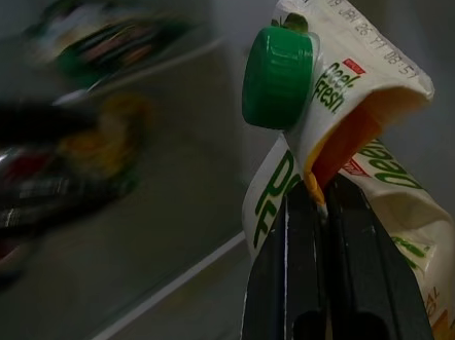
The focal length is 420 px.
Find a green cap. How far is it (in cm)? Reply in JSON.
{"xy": [279, 65], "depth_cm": 9.6}
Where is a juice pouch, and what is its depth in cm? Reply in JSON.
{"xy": [327, 81], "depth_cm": 9.4}
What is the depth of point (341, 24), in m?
0.108
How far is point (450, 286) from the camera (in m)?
0.100
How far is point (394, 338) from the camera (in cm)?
6.4
